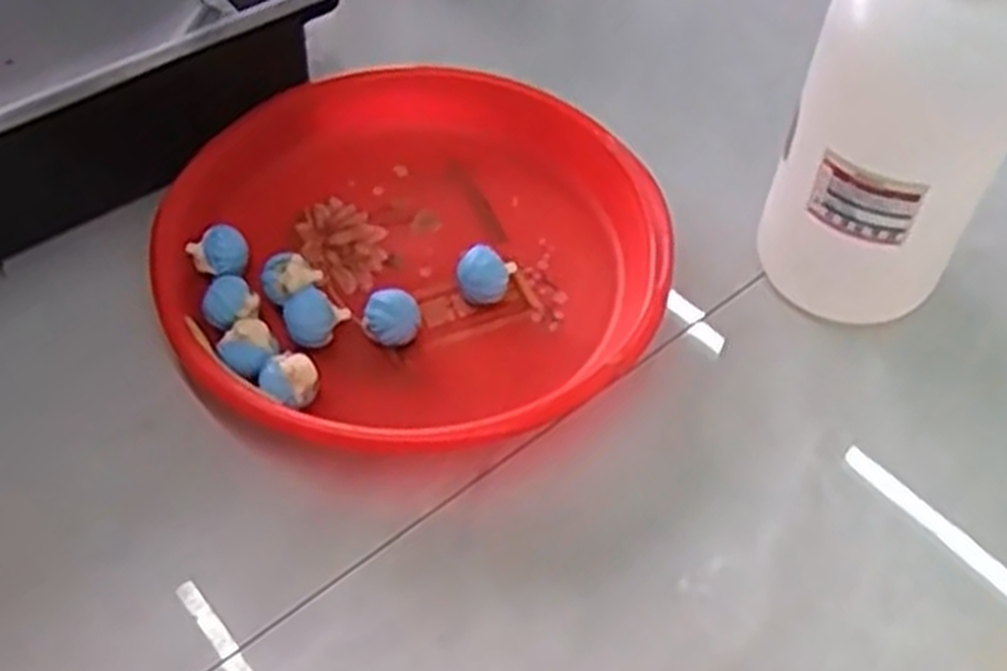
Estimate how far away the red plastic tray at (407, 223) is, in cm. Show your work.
Edge pixels: (147, 258), (673, 258)
Physical span ≈ 27.5 cm
Span in pixels = 673 - 147 = 526 px
Focal length ≈ 1050 px
Distance from the camera = focal length · physical span / span in pixels = 1050 · 27.5 / 526 = 54.9 cm
